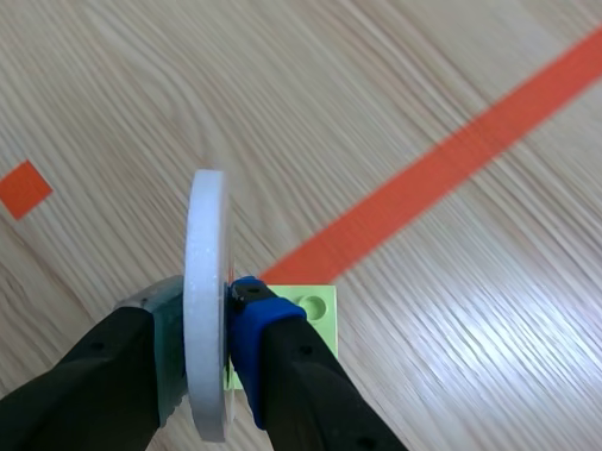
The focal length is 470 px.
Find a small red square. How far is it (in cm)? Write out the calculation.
Position in the image: (23, 187)
Endpoints: (4, 204), (39, 175)
Size in the image = √((39 − 4)² + (204 − 175)²) = 45 px
Actual size ≈ 2.0 cm
Distance = focal length × actual size / size in the image = 470 × 2.0 / 45 = 20.9 cm
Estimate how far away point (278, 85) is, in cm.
22.0
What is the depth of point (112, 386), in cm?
8.7
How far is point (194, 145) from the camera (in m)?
0.212
